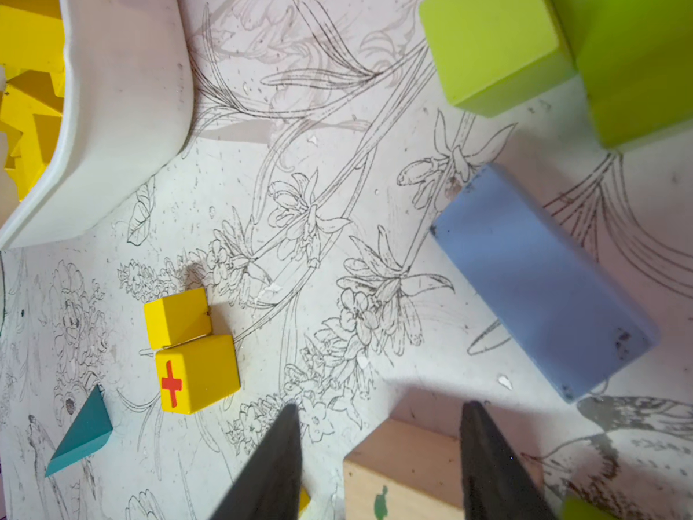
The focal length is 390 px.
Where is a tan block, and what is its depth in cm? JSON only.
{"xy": [404, 489], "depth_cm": 12.1}
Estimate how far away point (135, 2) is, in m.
0.198
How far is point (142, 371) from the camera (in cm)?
28.4
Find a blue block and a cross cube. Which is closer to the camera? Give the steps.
Blue block: at (542, 279), depth ≈ 10.8 cm
Cross cube: at (197, 372), depth ≈ 19.9 cm
Depths: 10.8 < 19.9
Answer: blue block
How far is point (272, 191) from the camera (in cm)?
19.4
